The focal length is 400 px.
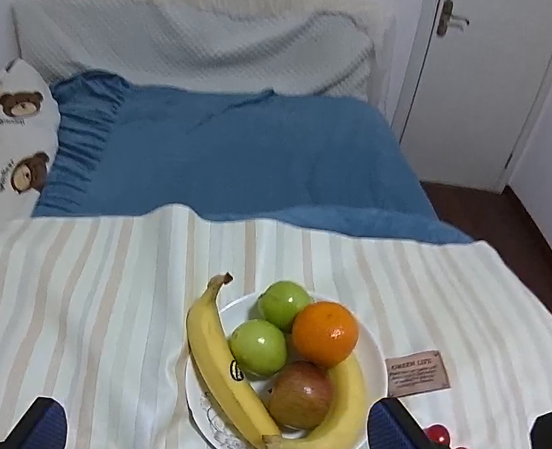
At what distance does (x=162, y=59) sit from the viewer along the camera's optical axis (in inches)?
58.05

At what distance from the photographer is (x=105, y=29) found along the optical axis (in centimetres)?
136.0

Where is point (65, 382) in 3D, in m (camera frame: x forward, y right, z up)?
(0.316, -0.195, -0.145)

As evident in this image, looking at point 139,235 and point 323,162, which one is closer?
point 139,235

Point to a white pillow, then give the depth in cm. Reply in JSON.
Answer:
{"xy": [200, 40], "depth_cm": 145.2}

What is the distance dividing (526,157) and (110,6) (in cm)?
224.4

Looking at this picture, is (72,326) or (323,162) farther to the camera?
(323,162)

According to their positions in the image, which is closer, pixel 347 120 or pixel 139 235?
pixel 139 235

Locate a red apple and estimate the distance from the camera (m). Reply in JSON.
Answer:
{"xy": [301, 394], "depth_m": 0.328}

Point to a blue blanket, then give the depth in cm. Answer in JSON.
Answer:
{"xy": [245, 157], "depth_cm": 121.8}

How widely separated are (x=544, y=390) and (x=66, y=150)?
1.321m

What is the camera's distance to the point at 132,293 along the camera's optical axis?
412 millimetres

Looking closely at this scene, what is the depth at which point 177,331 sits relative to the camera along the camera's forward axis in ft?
1.266

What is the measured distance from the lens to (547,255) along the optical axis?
1861 millimetres

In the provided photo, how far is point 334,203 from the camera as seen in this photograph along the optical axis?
3.635 feet

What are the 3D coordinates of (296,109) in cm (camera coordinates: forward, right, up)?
(149.2, 8.5, 44.0)

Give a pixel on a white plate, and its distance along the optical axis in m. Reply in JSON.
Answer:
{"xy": [373, 360], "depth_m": 0.392}

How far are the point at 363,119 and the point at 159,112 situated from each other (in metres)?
0.763

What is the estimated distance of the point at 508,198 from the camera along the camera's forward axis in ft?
7.218

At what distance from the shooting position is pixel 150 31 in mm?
1399

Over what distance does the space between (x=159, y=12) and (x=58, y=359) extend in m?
1.433
